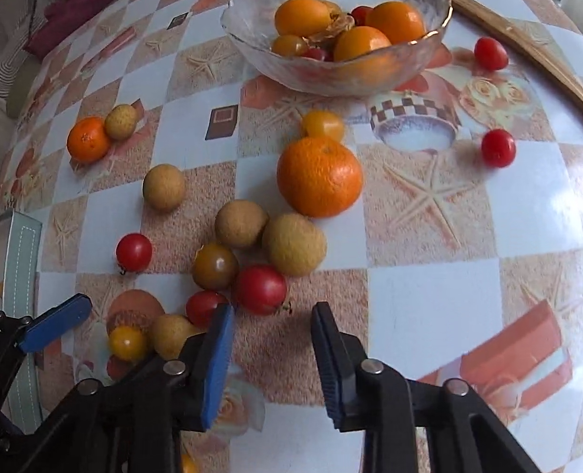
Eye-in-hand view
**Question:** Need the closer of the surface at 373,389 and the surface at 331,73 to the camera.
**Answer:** surface at 373,389

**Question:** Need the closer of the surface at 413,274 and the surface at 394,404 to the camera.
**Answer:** surface at 394,404

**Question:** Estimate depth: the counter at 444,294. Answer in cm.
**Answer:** 11.8

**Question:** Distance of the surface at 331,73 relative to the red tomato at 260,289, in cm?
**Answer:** 10.0

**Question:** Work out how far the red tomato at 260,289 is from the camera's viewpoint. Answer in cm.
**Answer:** 11.8

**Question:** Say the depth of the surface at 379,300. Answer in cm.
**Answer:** 12.4

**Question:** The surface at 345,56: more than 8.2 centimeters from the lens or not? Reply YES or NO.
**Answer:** YES

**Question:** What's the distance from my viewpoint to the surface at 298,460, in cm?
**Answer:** 11.2

